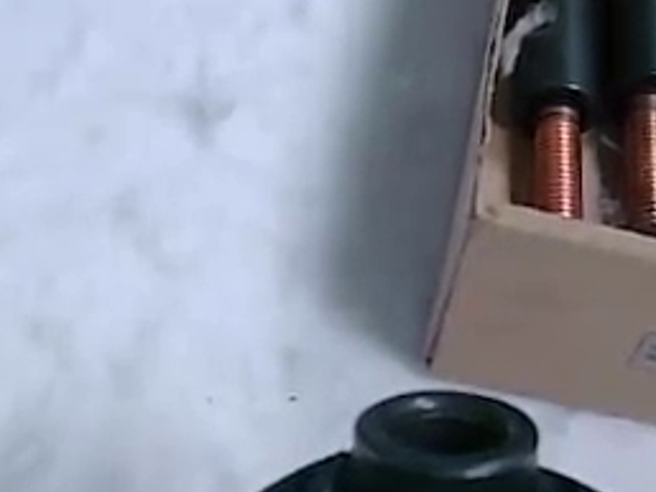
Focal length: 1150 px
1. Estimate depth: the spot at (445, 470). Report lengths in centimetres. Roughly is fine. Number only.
12
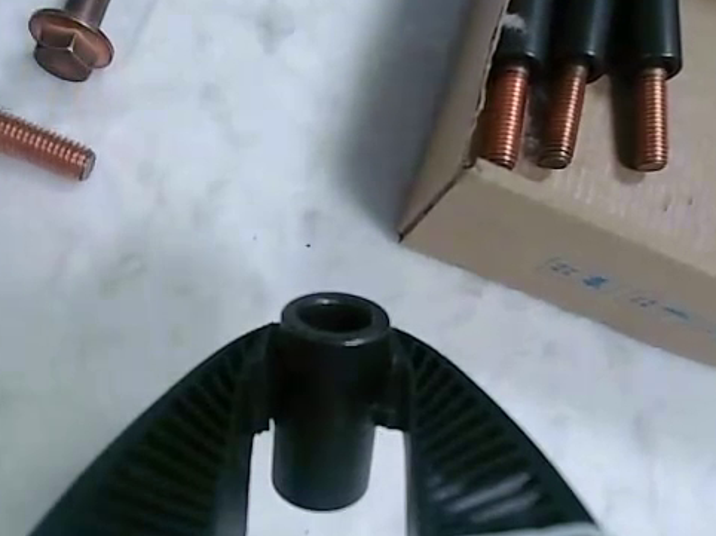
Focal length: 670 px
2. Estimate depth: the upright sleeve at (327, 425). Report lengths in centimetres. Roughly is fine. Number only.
12
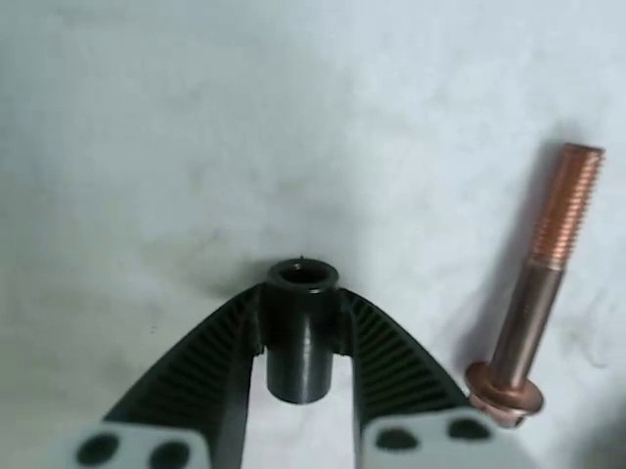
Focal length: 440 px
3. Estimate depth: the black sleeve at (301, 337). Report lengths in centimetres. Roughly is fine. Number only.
12
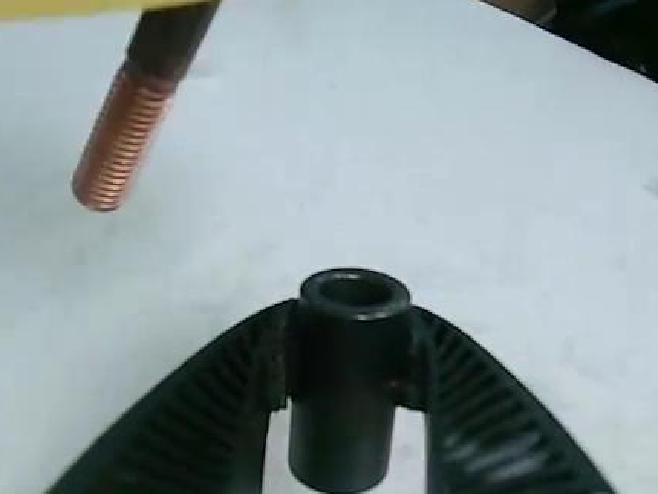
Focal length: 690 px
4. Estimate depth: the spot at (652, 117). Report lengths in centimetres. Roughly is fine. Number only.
40
